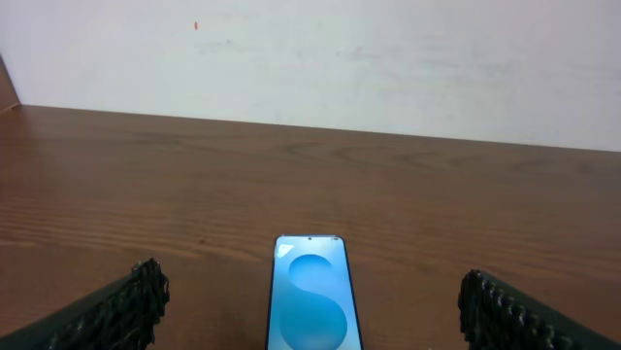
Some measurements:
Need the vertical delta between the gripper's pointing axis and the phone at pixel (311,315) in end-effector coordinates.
down 14.7 centimeters

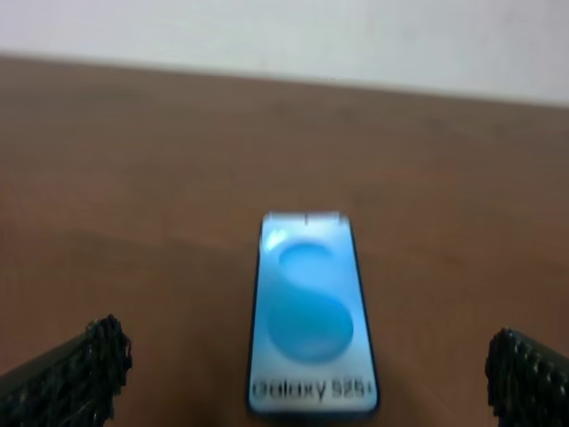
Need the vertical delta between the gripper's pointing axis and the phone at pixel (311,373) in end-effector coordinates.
down 10.7 centimeters

